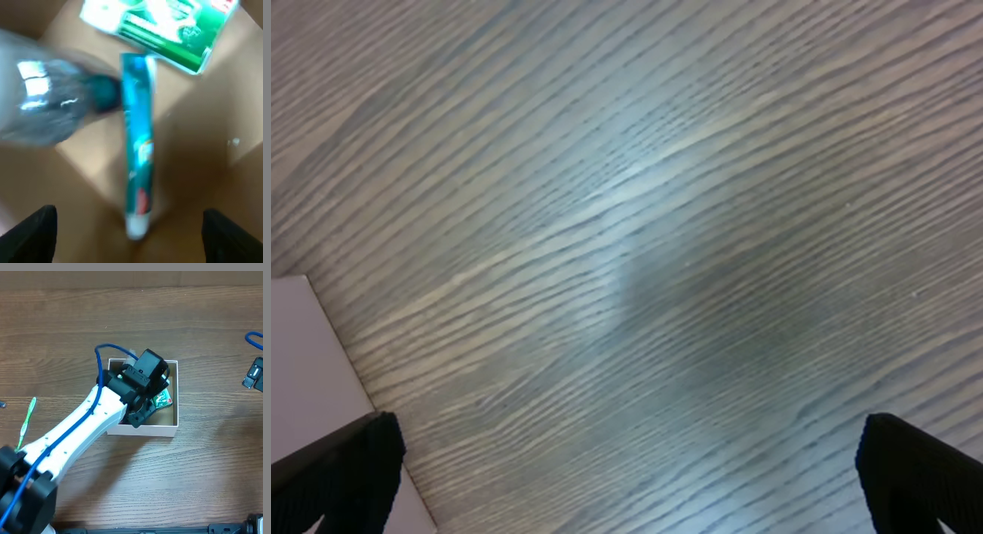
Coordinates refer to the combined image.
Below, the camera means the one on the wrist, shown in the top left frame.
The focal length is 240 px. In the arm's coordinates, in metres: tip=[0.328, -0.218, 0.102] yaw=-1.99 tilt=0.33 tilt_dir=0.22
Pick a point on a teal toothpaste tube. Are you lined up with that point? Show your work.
Teal toothpaste tube: at (138, 139)
Spot straight below the gripper: (153, 156)
Error right in the picture ≈ -0.010 m
Error up in the picture ≈ 0.015 m
Picture right, in the arm's axes = (cos(yaw), sin(yaw)) = (cos(-1.99), sin(-1.99)) = (-0.407, -0.913)
Picture up, in the arm's axes = (-sin(yaw), cos(yaw)) = (0.913, -0.407)
Move = error right × picture right + error up × picture up = -0.010 × (-0.407, -0.913) + 0.015 × (0.913, -0.407) = (0.018, 0.003) m
Target = tip + move = (0.328, -0.218) + (0.018, 0.003) = (0.346, -0.215) m
Distance to move = √(0.018² + 0.003²) = 0.018 m
Lined up (within 0.02 m)? 0.018 < 0.02, so yes
